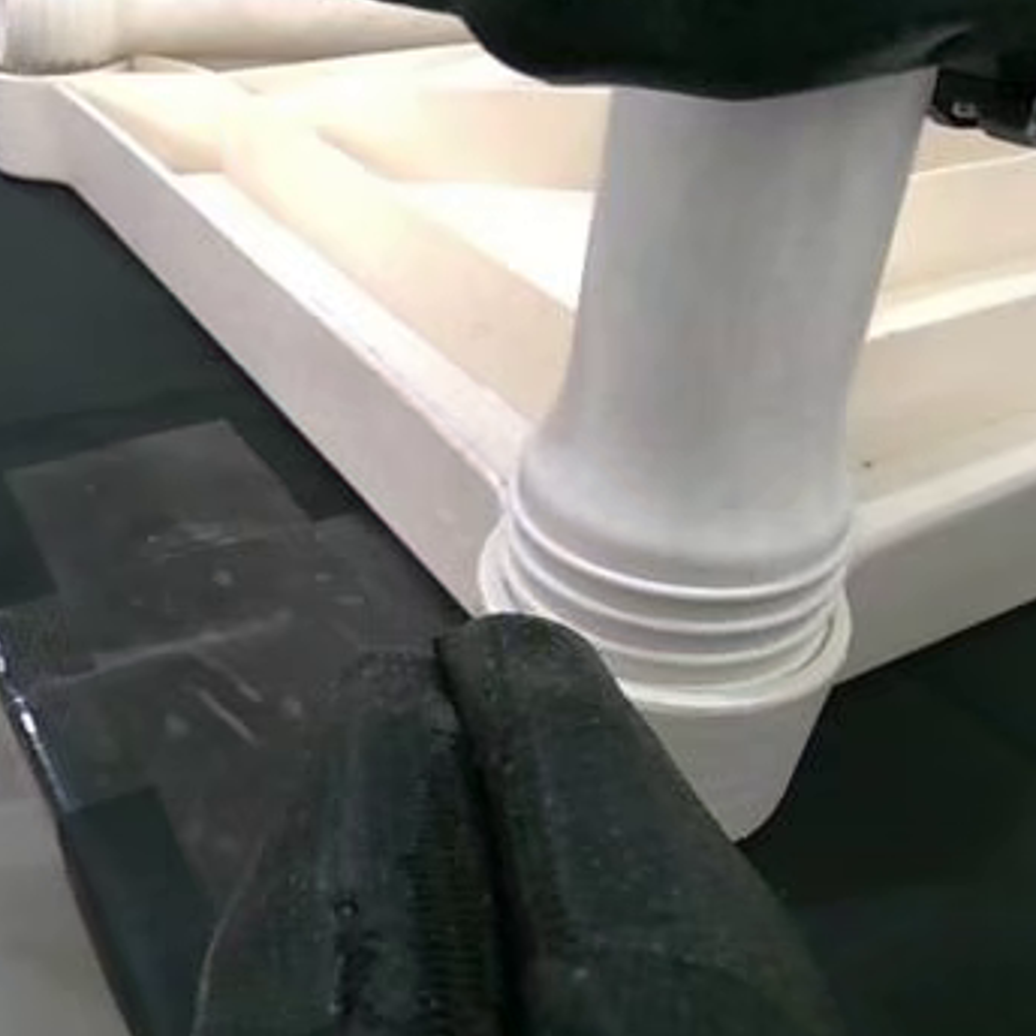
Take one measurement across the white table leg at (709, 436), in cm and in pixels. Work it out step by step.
Actual size ≈ 4.0 cm
Edge pixels: (550, 413), (845, 456)
Size in pixels = √((845 - 550)² + (456 - 413)²) = 298 px
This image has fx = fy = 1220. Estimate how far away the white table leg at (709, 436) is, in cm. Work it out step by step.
Depth = focal length × actual size / size in pixels = 1220 × 4.0 / 298 = 16.4 cm
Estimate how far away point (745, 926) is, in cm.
6.2
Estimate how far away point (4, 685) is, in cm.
23.7
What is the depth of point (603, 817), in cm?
6.7
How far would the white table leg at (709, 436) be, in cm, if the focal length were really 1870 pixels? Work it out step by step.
Depth = focal length × actual size / size in pixels = 1870 × 4.0 / 298 = 25.1 cm
